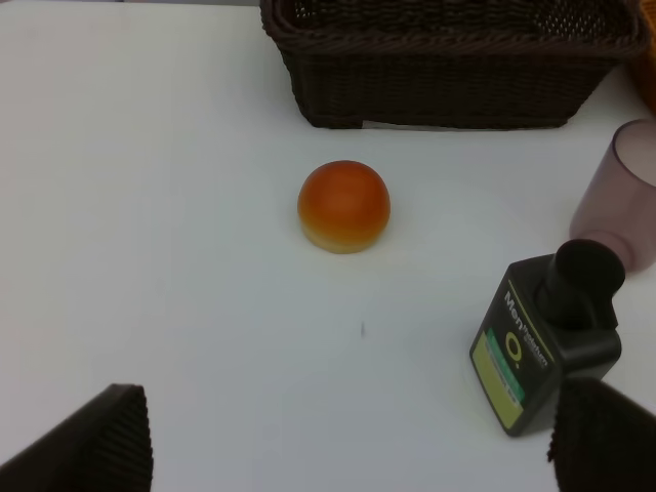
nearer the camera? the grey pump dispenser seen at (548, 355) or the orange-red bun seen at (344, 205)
That's the grey pump dispenser.
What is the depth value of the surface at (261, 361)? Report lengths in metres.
Depth: 0.397 m.
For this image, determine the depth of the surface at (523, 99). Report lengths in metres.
Close to 0.491 m.
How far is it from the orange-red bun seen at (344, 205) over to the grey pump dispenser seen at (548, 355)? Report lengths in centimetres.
I'd say 17.1 cm.
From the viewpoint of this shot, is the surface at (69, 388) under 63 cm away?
yes
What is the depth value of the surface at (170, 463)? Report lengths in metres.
The depth is 0.356 m.
